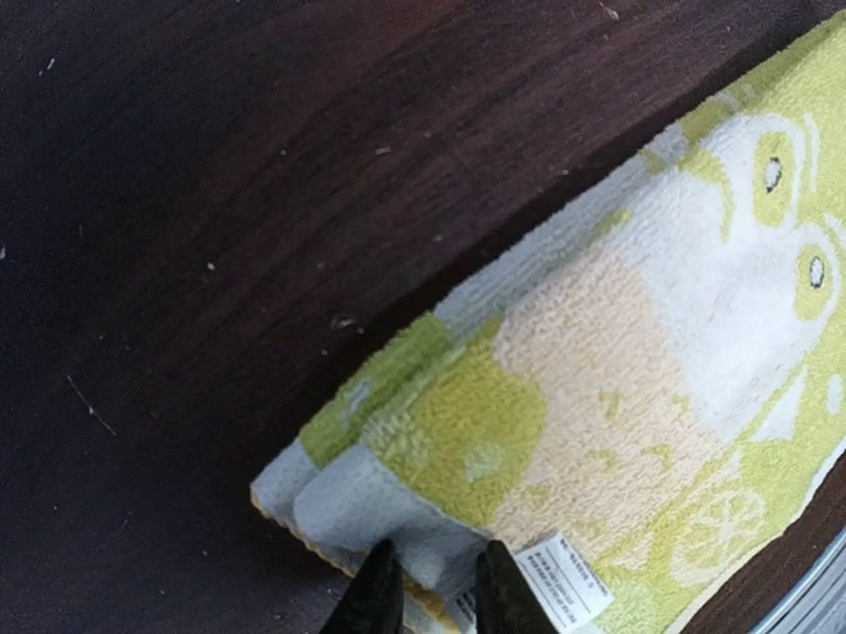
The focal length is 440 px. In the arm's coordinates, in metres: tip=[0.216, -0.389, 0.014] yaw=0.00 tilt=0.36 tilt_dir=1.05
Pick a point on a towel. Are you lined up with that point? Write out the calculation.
Towel: at (624, 388)
Where the gripper would land: (439, 560)
Gap right in the image ≈ 0.037 m
Gap up in the image ≈ 0.041 m
Image right, in the arm's axes = (cos(yaw), sin(yaw)) = (cos(0.00), sin(0.00)) = (1.000, 0.000)
Image up, in the arm's axes = (-sin(yaw), cos(yaw)) = (0.000, 1.000)
Move = gap right · image right + gap up · image up = 0.037 · (1.000, 0.000) + 0.041 · (0.000, 1.000) = (0.037, 0.041) m
New position = tip + move = (0.216, -0.389) + (0.037, 0.041) = (0.253, -0.348) m
Length of the move = √(0.037² + 0.041²) = 0.055 m
Lined up (within 0.02 m)? 0.055 ≥ 0.02, so no
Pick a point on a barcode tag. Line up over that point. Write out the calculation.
Barcode tag: at (571, 593)
Where the gripper would land: (439, 560)
Gap right in the image ≈ 0.031 m
Gap up in the image ≈ -0.012 m
Image right, in the arm's axes = (cos(yaw), sin(yaw)) = (cos(0.00), sin(0.00)) = (1.000, 0.000)
Image up, in the arm's axes = (-sin(yaw), cos(yaw)) = (0.000, 1.000)
Move = gap right · image right + gap up · image up = 0.031 · (1.000, 0.000) + (-0.012) · (0.000, 1.000) = (0.031, -0.012) m
New position = tip + move = (0.216, -0.389) + (0.031, -0.012) = (0.247, -0.401) m
Length of the move = √(0.031² + (-0.012)²) = 0.033 m
Lined up to begin with (within 0.02 m)? 0.033 ≥ 0.02, so no
